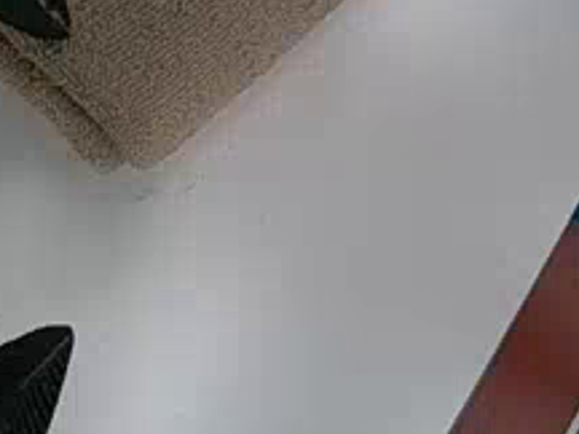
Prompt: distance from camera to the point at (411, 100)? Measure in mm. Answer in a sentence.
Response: From the viewpoint of this photo, the point at (411, 100) is 322 millimetres away.

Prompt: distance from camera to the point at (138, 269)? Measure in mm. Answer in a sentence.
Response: From the viewpoint of this photo, the point at (138, 269) is 265 millimetres away.

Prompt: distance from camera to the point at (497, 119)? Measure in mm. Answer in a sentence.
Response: From the viewpoint of this photo, the point at (497, 119) is 366 millimetres away.

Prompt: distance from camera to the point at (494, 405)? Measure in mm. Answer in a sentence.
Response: From the viewpoint of this photo, the point at (494, 405) is 2268 millimetres away.

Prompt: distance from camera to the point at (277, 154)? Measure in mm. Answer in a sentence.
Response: From the viewpoint of this photo, the point at (277, 154) is 285 millimetres away.

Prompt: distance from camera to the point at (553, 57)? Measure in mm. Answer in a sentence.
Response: From the viewpoint of this photo, the point at (553, 57) is 377 millimetres away.

